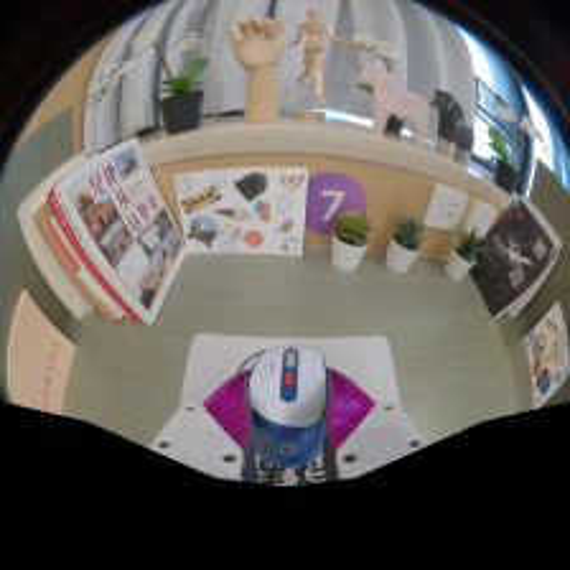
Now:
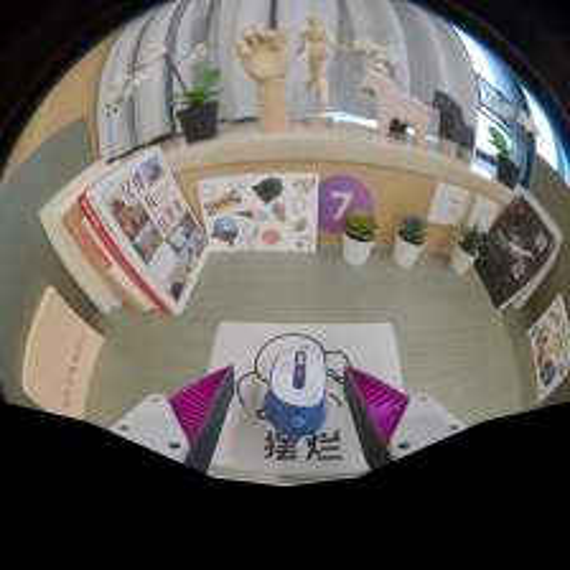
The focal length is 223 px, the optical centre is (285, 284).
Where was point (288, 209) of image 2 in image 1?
[273, 208]
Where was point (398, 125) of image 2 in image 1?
[395, 124]
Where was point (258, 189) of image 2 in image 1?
[240, 185]
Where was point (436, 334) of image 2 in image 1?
[433, 347]
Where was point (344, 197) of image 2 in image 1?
[336, 196]
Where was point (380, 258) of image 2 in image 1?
[372, 263]
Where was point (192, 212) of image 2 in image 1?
[168, 210]
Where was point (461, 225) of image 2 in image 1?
[458, 229]
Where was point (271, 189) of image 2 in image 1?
[254, 185]
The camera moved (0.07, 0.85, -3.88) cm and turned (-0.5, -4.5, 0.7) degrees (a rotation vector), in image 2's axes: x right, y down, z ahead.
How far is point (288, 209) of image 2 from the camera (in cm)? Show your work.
Same point in image 1: (273, 208)
Lens distortion: small
Without the rotation = (273, 208) rotated by (0.5, 4.5, -0.7) degrees = (290, 206)
Disparity in y = 206 - 209 = -3 px, too small to triangulate
Depth by eye ≈ 37.3 cm
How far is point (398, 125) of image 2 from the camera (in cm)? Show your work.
Same point in image 1: (395, 124)
Lens distortion: too large to triangulate
Depth by eye ≈ 39.0 cm
